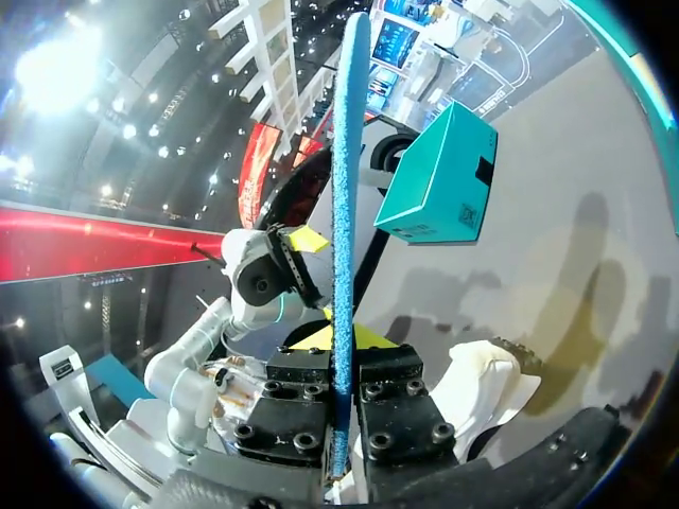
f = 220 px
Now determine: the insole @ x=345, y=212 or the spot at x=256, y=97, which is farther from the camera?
the spot at x=256, y=97
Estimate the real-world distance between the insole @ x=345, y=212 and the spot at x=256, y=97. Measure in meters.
That's roughly 7.559 meters.
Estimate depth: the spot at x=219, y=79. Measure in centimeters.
Maybe 401.0 centimeters.
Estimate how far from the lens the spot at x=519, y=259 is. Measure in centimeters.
It's roughly 26.7 centimeters from the lens.
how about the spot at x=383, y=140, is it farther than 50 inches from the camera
Yes.
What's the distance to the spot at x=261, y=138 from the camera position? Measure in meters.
Around 6.137 meters.
